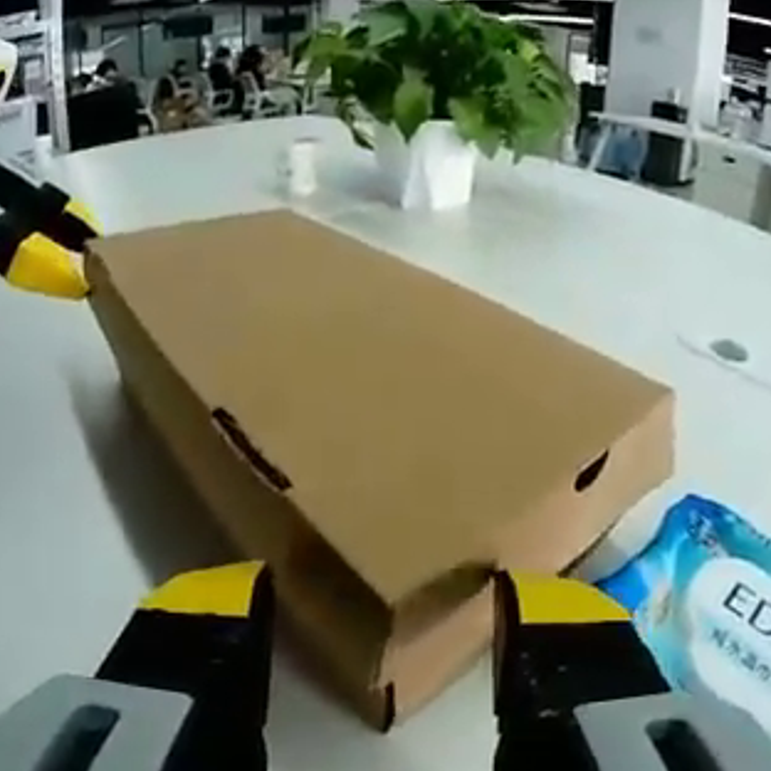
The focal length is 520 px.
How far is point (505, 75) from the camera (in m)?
0.54
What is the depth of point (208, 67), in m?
5.52
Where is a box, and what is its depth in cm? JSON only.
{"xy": [396, 441], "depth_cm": 13.3}
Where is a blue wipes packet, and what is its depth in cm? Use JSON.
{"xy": [742, 626], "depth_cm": 14.3}
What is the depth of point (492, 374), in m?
0.16
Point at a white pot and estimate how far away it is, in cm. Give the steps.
Position in the image: (428, 171)
Edges: (379, 165), (475, 165)
Span in pixels = 475 − 379 = 96 px
Physical span ≈ 13.5 cm
Distance from the camera = focal length × physical span / span in pixels = 520 × 13.5 / 96 = 73.1 cm
